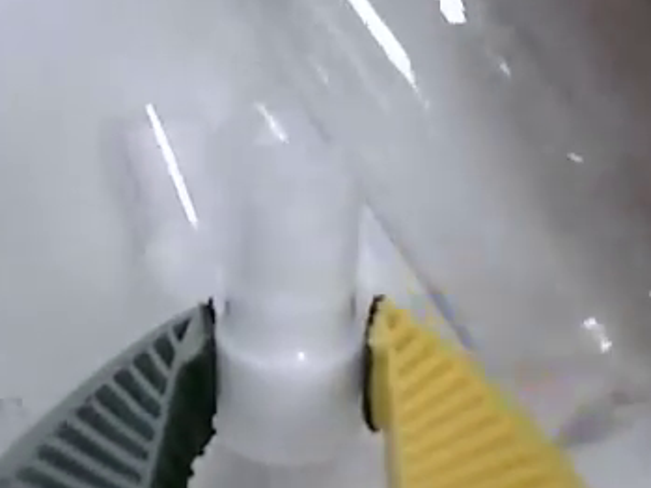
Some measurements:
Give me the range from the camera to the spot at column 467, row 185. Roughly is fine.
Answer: 14 cm.
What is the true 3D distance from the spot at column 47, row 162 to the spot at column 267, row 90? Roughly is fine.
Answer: 4 cm.
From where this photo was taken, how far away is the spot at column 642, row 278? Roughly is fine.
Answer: 13 cm.
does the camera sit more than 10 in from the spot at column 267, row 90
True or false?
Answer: False.
